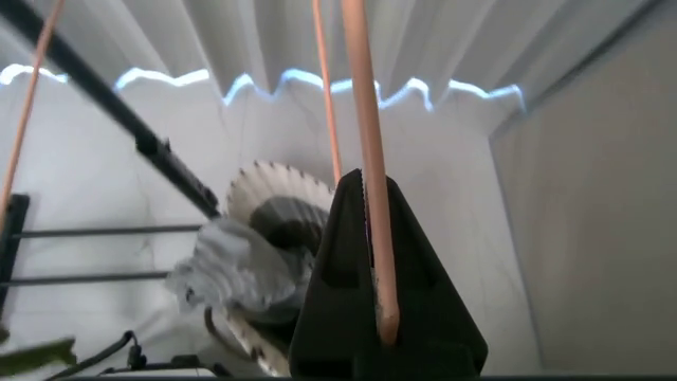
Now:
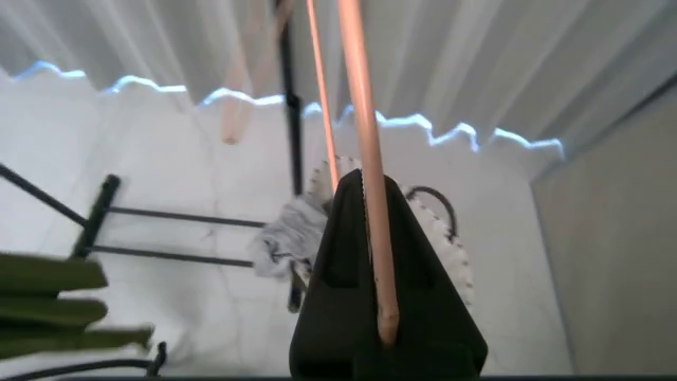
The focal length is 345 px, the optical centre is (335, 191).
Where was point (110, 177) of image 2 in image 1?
[14, 197]
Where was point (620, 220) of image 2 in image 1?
[579, 183]
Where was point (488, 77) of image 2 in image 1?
[433, 29]
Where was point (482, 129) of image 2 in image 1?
[435, 85]
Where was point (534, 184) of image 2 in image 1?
[493, 141]
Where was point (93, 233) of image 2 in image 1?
[8, 266]
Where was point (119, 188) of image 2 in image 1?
[29, 208]
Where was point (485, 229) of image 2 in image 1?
[443, 197]
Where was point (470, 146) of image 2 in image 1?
[423, 104]
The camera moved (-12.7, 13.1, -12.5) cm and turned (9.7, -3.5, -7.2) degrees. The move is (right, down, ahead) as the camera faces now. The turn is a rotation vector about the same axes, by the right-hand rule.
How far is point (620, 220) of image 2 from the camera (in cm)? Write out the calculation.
In image 1: (579, 183)
Lens distortion: small
With the camera's turn undone = (579, 183) rotated by (-9.7, 3.5, 7.2) degrees = (612, 277)
Disparity in y = 277 − 220 = 57 px
Pixels from centre = 277 − 191 = 86 px
Depth = (focal length × move down − pixels from centre × move ahead) / disparity = (345 × 13.1 − 86 × (-12.5)) / 57 = (4519.5 − (-1075)) / 57 = 5594.5 / 57 = 98.1 cm
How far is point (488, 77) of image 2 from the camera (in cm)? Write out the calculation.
In image 1: (433, 29)
Lens distortion: small
With the camera's turn undone = (433, 29) rotated by (-9.7, 3.5, 7.2) degrees = (465, 107)
Disparity in y = 107 − 77 = 30 px
Pixels from centre = 107 − 191 = -84 px
Depth = (focal length × move down − pixels from centre × move ahead) / disparity = (345 × 13.1 − (-84) × (-12.5)) / 30 = (4519.5 − 1050) / 30 = 3469.5 / 30 = 115.7 cm
